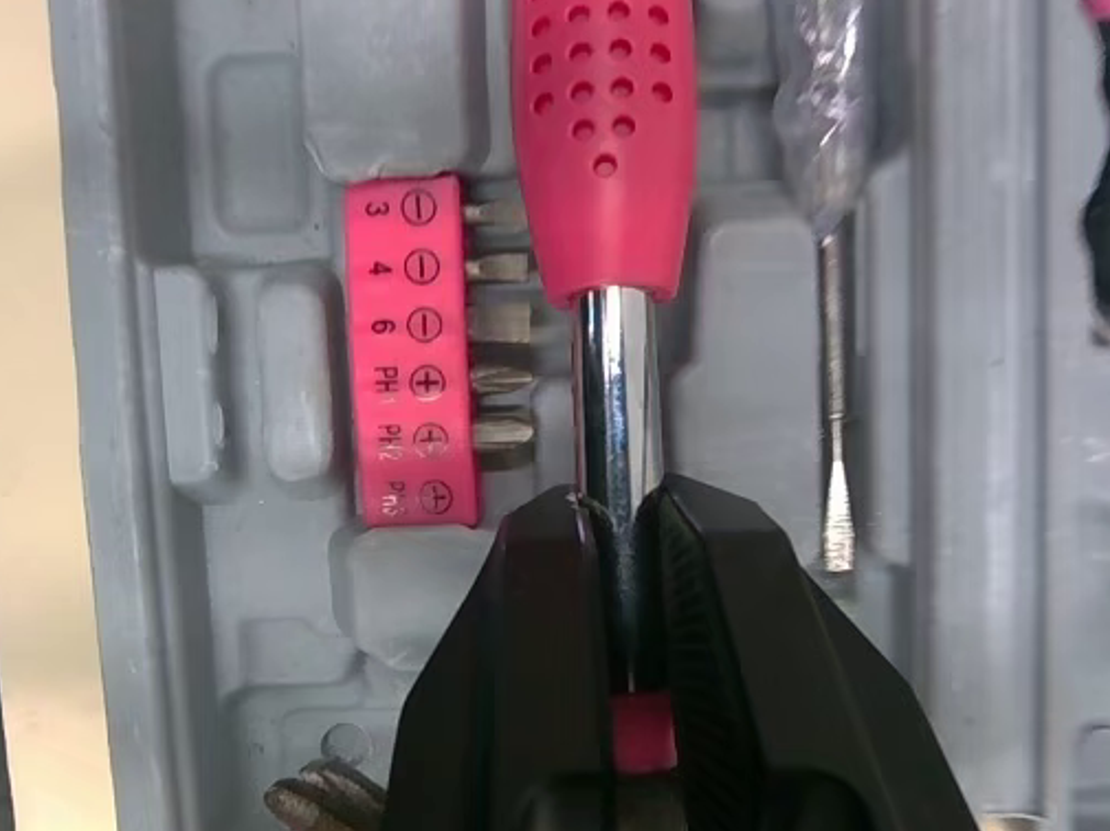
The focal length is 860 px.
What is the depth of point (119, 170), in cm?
11.0
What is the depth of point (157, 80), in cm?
11.6
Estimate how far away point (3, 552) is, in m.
0.134
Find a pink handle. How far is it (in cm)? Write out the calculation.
Pixel: (605, 36)
Edge pixels: (515, 102), (695, 99)
Apparent size = sqrt((695 - 515)^2 + (102 - 99)^2) = 180 px
Physical size: about 2.1 cm
Depth = focal length * physical size / apparent size = 860 * 2.1 / 180 = 10.0 cm
